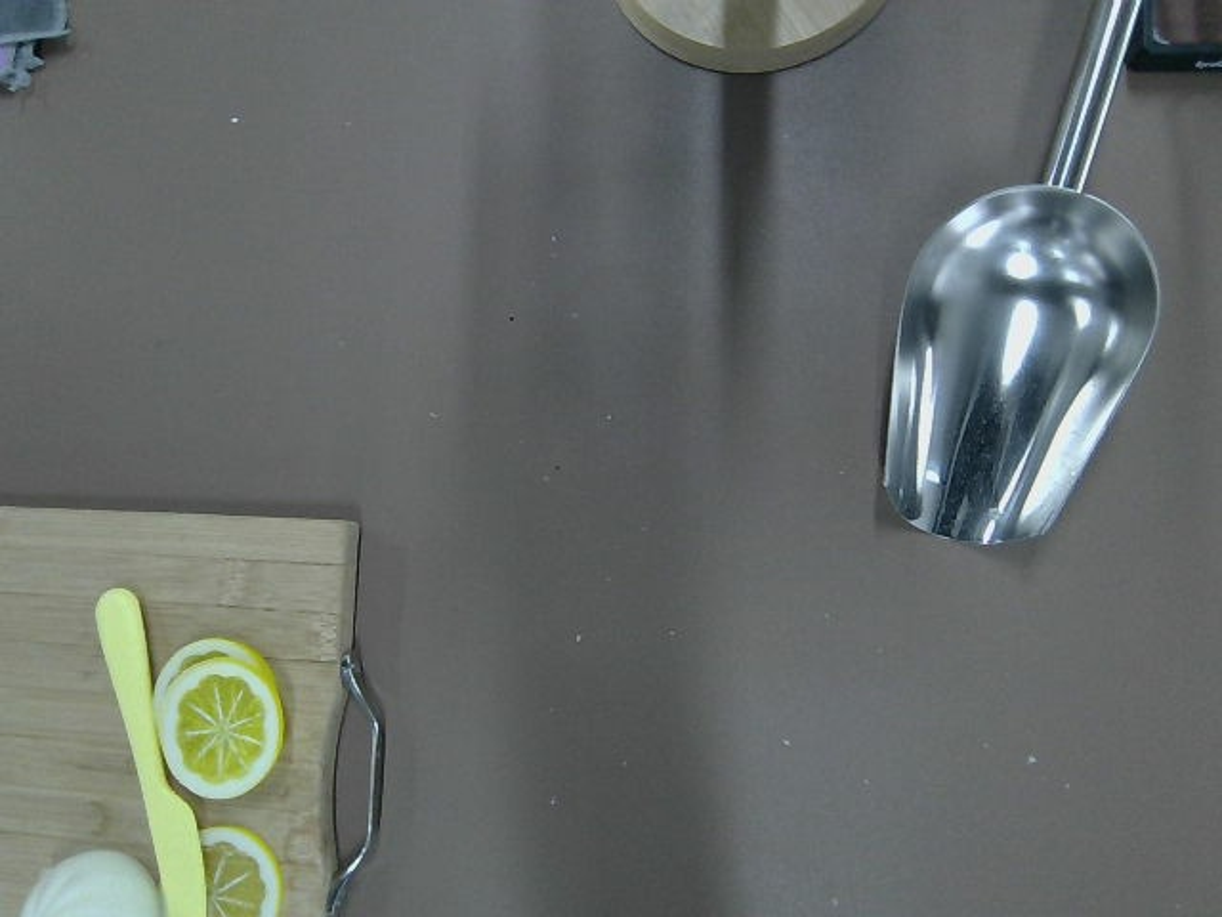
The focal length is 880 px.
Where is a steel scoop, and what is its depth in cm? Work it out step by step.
Location: (1028, 316)
Edge pixels: (952, 222), (1153, 332)
Span in the image = sqrt((1153 - 952)^2 + (332 - 222)^2) = 229 px
True span ≈ 9.0 cm
Distance from the camera = focal length * true span / span in the image = 880 * 9.0 / 229 = 34.6 cm
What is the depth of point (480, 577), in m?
0.41
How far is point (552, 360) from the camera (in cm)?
41.9
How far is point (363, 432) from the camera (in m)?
0.43
